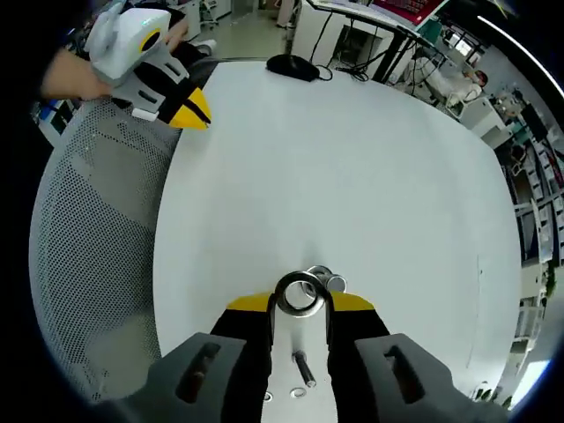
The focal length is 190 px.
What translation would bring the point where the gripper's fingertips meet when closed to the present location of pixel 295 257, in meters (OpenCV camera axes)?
(-0.009, -0.003, 0.074)

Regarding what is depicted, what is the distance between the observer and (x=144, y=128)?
0.17 meters

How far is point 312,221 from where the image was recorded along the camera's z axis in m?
0.22

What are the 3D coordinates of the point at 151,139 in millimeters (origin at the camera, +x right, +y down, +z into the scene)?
(-199, -99, 189)

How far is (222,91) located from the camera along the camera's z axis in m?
0.27

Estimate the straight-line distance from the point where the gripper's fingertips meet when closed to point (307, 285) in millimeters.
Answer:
54

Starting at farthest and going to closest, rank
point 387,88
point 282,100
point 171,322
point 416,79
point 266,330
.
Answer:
point 416,79, point 387,88, point 282,100, point 171,322, point 266,330

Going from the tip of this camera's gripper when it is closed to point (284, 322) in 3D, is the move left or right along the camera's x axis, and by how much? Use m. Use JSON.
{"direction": "left", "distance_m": 0.022}

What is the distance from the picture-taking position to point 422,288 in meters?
0.21

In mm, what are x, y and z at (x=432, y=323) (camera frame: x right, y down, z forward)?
(222, 181, 193)

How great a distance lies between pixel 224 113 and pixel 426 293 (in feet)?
1.39

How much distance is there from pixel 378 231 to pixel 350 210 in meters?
0.05

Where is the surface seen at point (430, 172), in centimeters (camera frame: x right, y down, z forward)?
(26.4, -7.4, 28.4)

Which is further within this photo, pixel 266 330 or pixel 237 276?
pixel 237 276

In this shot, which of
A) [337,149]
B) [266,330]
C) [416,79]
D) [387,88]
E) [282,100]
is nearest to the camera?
[266,330]

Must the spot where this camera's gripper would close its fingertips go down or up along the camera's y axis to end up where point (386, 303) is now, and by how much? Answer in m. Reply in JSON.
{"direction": "down", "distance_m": 0.065}

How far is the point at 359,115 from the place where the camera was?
29.5 cm

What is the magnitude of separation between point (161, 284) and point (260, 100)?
12.22 inches

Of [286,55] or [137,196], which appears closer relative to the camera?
[137,196]

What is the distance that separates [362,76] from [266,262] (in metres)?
0.45

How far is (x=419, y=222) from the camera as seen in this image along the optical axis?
243mm

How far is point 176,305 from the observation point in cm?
16.1

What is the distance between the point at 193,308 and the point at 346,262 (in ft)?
0.61

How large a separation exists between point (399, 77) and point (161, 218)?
2.32 meters

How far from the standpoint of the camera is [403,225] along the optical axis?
236 mm

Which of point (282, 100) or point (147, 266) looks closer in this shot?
point (147, 266)

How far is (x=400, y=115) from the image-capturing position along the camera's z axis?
1.073ft
